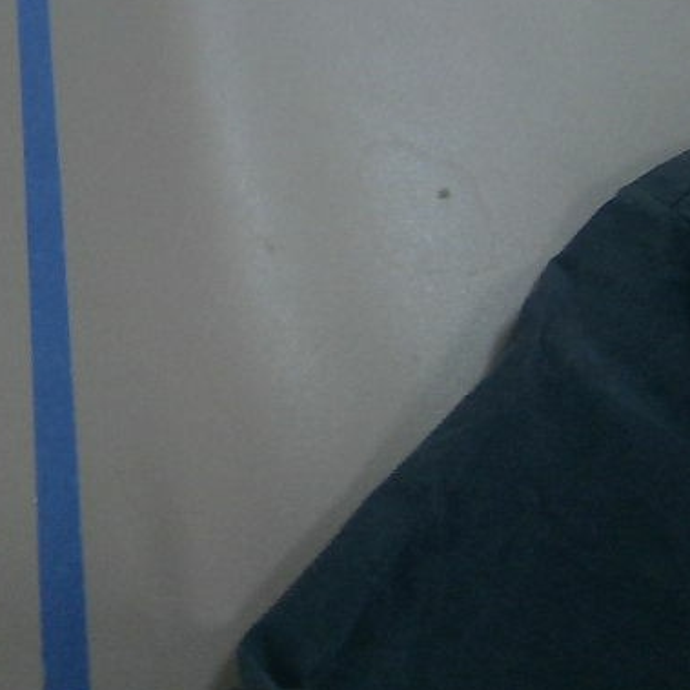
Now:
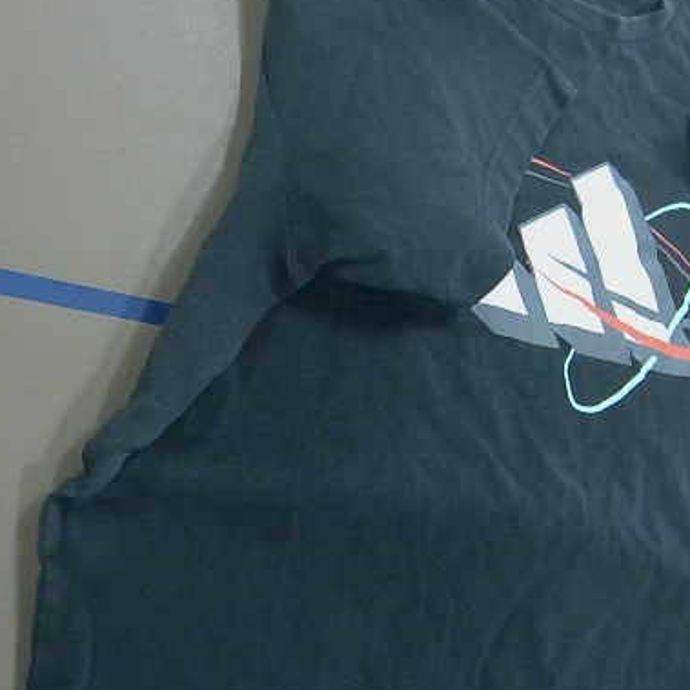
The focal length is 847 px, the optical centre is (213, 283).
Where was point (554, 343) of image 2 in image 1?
out of view
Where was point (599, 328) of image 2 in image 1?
out of view
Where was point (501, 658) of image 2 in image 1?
out of view
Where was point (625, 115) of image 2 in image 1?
out of view
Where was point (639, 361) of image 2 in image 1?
out of view
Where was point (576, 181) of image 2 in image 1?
out of view
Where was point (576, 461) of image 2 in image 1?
out of view
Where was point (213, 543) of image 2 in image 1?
out of view
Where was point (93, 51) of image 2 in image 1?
out of view
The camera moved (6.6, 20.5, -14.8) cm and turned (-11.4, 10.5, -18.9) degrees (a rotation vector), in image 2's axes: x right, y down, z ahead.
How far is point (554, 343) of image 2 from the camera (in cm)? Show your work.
In image 1: out of view, so can't triangulate
Depth ≈ 42.7 cm
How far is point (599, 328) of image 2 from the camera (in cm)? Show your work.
In image 1: out of view, so can't triangulate
Depth ≈ 44.3 cm
